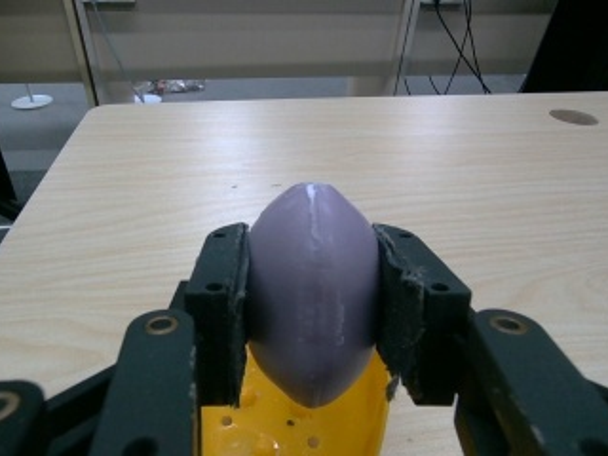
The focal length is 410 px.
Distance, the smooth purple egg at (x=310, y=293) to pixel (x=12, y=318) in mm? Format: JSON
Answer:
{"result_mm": 199}
